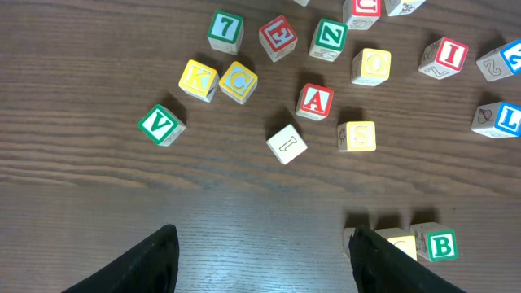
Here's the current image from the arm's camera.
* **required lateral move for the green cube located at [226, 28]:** left
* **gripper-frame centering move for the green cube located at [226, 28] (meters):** 0.036 to the left / 0.063 up
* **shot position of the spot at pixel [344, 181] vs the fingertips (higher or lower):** higher
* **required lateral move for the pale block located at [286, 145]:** right
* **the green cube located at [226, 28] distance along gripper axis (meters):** 0.221
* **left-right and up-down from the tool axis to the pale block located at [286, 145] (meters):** 0.025 to the right / 0.043 down
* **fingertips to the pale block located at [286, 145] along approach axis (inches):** 6.6
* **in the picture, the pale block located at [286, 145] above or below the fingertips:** above
